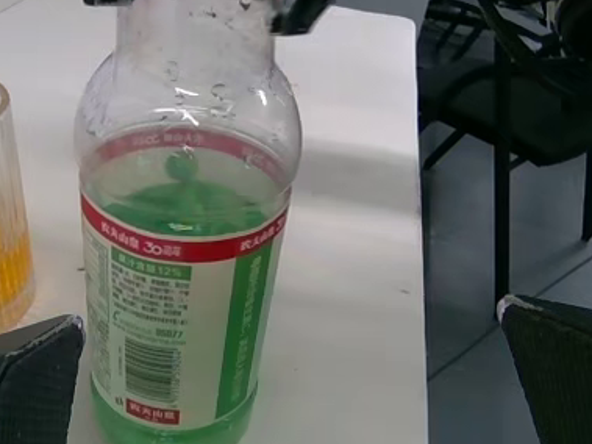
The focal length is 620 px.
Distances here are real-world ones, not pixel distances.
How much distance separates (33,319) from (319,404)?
0.426ft

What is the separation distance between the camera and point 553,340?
0.09 metres

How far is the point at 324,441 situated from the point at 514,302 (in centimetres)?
15.0

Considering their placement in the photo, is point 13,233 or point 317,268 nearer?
point 13,233

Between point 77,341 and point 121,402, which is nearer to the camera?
point 77,341

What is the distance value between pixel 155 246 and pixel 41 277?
0.15 meters

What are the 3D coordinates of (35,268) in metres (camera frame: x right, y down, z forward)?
(-0.126, 0.022, 0.287)

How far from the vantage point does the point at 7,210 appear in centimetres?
23.3

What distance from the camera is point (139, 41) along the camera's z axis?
0.15 m

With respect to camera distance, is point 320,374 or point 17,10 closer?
point 320,374

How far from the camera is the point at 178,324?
17.3cm

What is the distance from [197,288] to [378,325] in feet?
0.46

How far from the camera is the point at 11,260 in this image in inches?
9.56

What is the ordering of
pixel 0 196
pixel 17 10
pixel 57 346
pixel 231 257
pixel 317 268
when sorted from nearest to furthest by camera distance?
pixel 57 346, pixel 231 257, pixel 0 196, pixel 317 268, pixel 17 10

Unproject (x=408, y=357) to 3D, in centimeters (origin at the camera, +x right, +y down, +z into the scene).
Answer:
(4.9, 6.0, 27.4)

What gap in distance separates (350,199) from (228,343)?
206mm

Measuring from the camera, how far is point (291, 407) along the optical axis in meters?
0.24

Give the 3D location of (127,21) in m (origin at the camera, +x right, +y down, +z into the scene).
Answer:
(-0.042, -0.049, 0.151)

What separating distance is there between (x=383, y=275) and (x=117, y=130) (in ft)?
0.64

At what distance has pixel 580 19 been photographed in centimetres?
30.0

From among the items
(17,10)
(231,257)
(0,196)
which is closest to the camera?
(231,257)

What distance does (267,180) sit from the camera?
0.16 meters

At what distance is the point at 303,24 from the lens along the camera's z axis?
0.499ft
